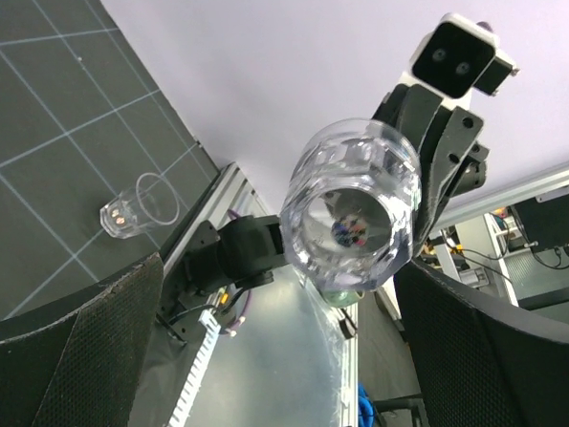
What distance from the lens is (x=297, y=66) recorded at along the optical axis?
0.647 m

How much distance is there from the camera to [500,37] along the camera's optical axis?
584mm

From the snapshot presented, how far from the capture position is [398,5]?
0.577m

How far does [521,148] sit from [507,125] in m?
0.057

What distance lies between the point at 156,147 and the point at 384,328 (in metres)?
3.689

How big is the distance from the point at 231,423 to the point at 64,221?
1.075 feet

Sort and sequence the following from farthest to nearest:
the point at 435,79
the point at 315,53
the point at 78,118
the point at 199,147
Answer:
the point at 199,147
the point at 315,53
the point at 78,118
the point at 435,79

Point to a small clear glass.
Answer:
(141, 205)

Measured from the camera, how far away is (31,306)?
13.00 inches

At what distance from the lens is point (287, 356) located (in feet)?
2.205

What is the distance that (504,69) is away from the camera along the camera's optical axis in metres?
0.245

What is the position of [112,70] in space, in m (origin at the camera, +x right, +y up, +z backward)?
(-0.253, 0.210, -0.550)

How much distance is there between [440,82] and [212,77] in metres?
0.502

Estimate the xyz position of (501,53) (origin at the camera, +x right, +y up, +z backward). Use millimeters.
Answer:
(143, 106, -246)

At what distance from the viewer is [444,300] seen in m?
0.105

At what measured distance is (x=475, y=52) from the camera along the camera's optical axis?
0.788 feet

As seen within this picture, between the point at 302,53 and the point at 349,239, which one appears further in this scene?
the point at 302,53

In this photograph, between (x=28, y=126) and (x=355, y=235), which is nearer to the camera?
(x=355, y=235)
